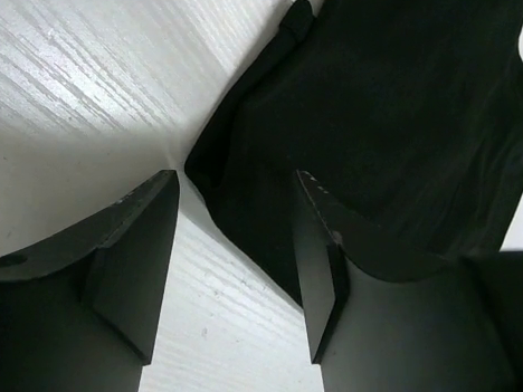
Q: How far back from the lens is the black fabric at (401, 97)? Tell me briefly.
A: The depth is 10 in.
Q: What side-to-side motion aligns the claw with the black fabric? Tell me briefly.
A: 4 in to the right, roughly.
